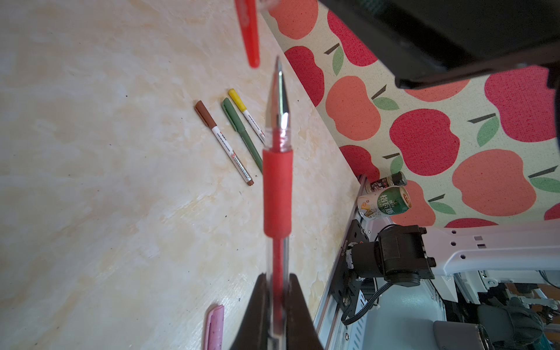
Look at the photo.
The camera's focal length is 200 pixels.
<question>From the viewpoint of this shot, is the spot at (100, 134) under 100 millimeters away? True or false?</question>
<answer>false</answer>
<question>How far back from the lens is the spot at (179, 226)?</question>
<answer>The camera sees the spot at (179, 226) at a depth of 227 millimeters.</answer>
<question>Determine whether the spot at (361, 272) or the spot at (86, 71) is closer to the camera.</question>
<answer>Measured from the camera, the closer of the spot at (361, 272) and the spot at (86, 71) is the spot at (86, 71).</answer>
<question>What's the range from the camera to the spot at (196, 119)?</question>
<answer>Seen from the camera, the spot at (196, 119) lies at a depth of 290 millimeters.</answer>
